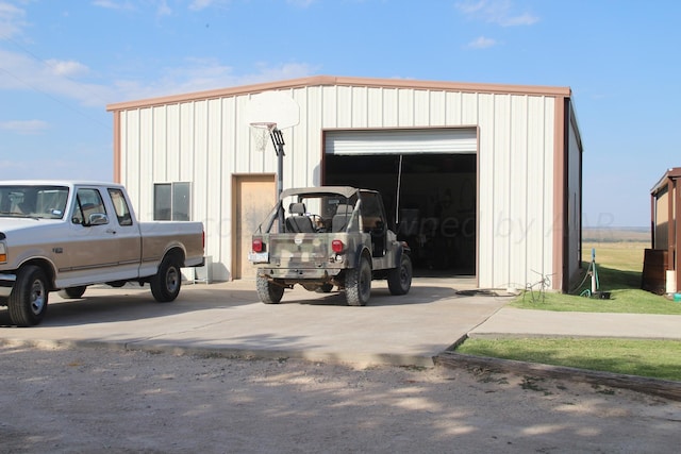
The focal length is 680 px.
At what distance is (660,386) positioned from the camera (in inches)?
231

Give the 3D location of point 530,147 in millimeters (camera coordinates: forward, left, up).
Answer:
(14734, -4112, 1728)

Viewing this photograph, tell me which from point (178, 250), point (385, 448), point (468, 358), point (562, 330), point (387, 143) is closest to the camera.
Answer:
point (385, 448)

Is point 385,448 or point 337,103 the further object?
point 337,103

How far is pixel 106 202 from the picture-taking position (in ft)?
36.3

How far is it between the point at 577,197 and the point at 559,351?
17466 millimetres

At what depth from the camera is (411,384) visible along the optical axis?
6293 millimetres

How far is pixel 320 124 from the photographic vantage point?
16.2 m

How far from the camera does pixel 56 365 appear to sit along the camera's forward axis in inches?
285

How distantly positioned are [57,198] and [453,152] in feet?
28.4

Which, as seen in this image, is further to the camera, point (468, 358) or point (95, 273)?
point (95, 273)

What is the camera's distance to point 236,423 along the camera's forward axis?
5133mm

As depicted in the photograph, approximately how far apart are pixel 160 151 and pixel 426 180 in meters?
13.1

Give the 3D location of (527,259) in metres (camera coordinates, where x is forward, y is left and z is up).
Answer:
(14.78, -4.06, -0.72)

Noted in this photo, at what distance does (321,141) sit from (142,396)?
1086cm

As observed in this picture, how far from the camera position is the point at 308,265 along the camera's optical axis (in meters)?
11.4

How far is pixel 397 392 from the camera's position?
19.7 feet

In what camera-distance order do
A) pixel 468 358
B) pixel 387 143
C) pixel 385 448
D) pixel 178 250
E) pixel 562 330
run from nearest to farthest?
pixel 385 448 < pixel 468 358 < pixel 562 330 < pixel 178 250 < pixel 387 143

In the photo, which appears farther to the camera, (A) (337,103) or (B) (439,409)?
(A) (337,103)

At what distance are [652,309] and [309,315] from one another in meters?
6.61

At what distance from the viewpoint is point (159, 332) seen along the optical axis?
9031 millimetres

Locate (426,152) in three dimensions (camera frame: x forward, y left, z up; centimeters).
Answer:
(1568, -197, 172)

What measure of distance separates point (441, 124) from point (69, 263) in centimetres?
866
